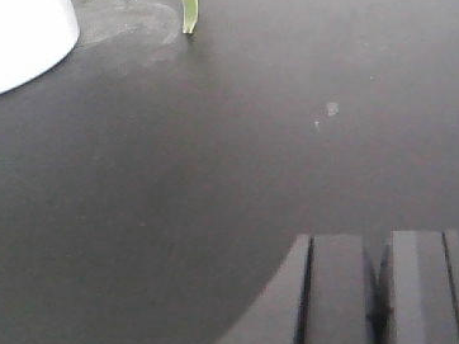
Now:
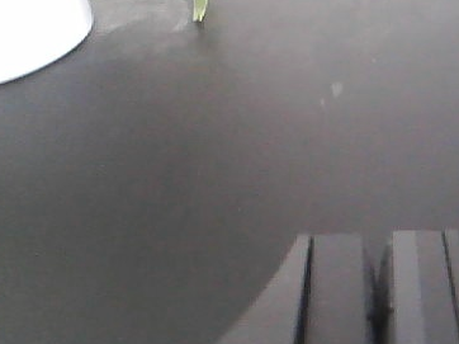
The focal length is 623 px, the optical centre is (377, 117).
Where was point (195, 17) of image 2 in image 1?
[185, 29]
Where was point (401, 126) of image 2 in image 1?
[401, 149]
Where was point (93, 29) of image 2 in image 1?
[78, 42]
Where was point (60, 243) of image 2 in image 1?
[38, 278]
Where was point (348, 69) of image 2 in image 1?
[345, 85]
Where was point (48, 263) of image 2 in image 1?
[25, 301]
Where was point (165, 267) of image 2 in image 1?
[149, 307]
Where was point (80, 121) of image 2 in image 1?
[63, 142]
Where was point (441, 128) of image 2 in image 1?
[444, 152]
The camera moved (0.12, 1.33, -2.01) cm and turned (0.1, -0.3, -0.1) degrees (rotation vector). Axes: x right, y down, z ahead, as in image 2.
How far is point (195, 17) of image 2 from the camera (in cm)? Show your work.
In image 1: (185, 29)
Lens distortion: small
Without the rotation = (185, 29) rotated by (-0.1, 0.3, 0.1) degrees = (189, 30)
Disparity in y = 30 - 17 = 13 px
Pixels from centre = 30 - 117 = -87 px
Depth = (focal length * move down - pixels from centre * move ahead) / disparity = (623 * 1.33 - (-87) * (-2.01)) / 13 = (828.59 - 174.87) / 13 = 653.72 / 13 = 50.3 cm
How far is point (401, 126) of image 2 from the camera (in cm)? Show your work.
In image 1: (401, 149)
Lens distortion: small
Without the rotation = (401, 149) rotated by (-0.1, 0.3, 0.1) degrees = (404, 150)
Disparity in y = 150 - 126 = 24 px
Pixels from centre = 150 - 117 = 33 px
Depth = (focal length * move down - pixels from centre * move ahead) / disparity = (623 * 1.33 - 33 * (-2.01)) / 24 = (828.59 - (-66.33)) / 24 = 894.92 / 24 = 37.3 cm
